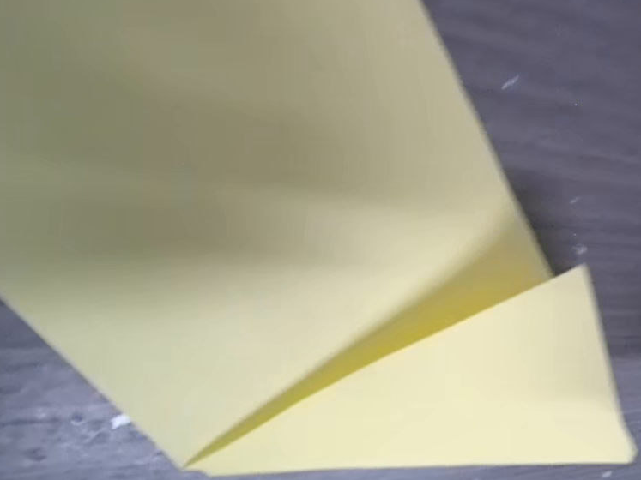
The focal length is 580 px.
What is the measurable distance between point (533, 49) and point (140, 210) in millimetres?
96

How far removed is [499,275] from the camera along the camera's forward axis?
0.500 feet

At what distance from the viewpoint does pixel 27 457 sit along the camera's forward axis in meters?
0.141

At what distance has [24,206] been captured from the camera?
0.415 feet

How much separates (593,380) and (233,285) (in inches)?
4.51

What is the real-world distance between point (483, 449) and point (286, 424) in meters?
0.060

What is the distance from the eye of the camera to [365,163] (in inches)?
5.37

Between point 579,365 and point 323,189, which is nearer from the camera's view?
point 323,189

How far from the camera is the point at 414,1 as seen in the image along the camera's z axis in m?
0.127

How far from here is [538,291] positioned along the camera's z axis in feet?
0.513

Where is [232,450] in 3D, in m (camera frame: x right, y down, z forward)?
(-0.018, 0.046, 0.150)

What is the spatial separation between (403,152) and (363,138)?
0.034 feet

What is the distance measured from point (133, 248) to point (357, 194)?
0.047 metres

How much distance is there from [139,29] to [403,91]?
0.175 ft

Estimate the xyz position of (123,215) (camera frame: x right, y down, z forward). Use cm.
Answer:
(-3.6, -0.5, 13.0)

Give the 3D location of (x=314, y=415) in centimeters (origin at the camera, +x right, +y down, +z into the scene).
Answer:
(0.0, 4.1, 15.3)

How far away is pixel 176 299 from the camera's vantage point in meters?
0.137

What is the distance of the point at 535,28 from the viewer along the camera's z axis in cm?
13.4

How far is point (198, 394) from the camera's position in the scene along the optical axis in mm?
144

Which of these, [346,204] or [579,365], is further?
[579,365]

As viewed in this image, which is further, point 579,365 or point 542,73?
point 579,365
